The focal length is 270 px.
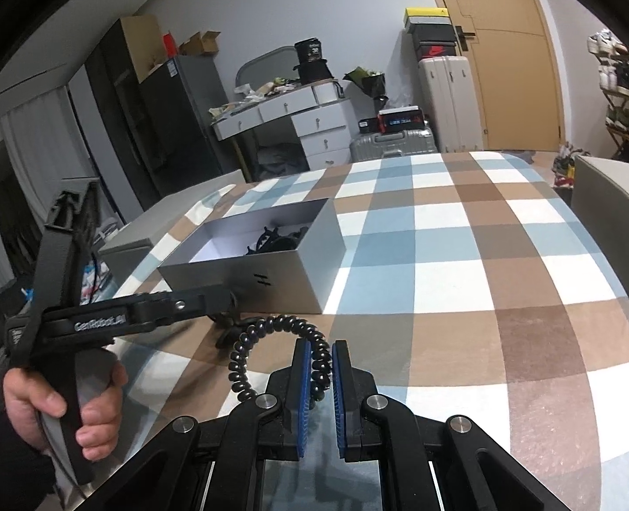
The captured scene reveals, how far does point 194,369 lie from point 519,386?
25.3 cm

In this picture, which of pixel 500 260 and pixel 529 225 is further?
pixel 529 225

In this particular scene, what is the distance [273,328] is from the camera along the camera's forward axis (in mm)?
132

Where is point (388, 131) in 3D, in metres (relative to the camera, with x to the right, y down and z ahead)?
(0.385, -0.670, 1.306)

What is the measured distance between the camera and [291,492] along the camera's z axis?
10.7 cm

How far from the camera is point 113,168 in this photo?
2305 millimetres

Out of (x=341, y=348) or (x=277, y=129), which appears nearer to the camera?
(x=341, y=348)

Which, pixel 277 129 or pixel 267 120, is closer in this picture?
pixel 267 120

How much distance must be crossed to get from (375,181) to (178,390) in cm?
42.1

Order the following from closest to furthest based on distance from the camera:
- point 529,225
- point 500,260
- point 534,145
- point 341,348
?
point 341,348 < point 500,260 < point 529,225 < point 534,145

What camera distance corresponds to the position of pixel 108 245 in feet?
2.139

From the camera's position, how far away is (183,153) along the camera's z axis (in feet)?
6.433

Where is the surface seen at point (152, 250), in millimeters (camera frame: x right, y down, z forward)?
(-324, -16, 475)

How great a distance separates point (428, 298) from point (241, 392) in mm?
156

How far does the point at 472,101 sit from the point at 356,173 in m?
1.284

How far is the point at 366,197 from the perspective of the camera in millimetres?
403

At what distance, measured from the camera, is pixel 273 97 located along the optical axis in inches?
61.76

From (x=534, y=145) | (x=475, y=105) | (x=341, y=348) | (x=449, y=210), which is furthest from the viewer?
(x=534, y=145)

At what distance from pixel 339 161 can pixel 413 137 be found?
0.585 metres

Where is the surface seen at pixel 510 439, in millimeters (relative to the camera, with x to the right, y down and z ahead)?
(105, 96, 91)

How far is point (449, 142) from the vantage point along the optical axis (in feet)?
4.489

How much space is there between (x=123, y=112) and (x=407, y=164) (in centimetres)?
278.0

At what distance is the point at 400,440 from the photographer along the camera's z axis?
57mm
